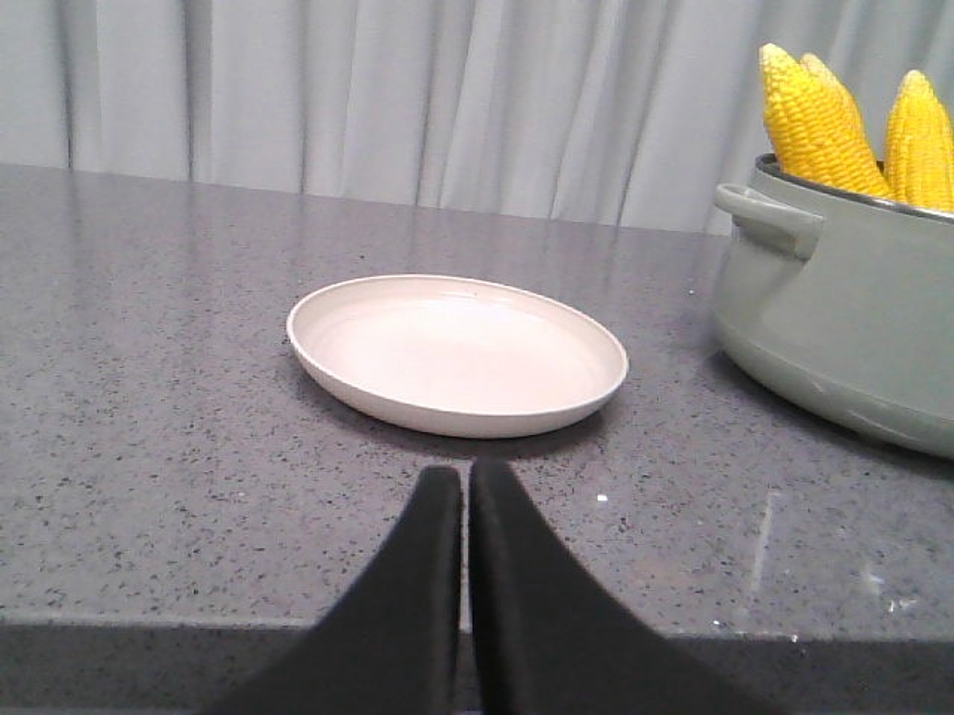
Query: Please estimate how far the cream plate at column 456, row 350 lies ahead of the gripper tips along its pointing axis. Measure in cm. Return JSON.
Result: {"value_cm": 32.3}
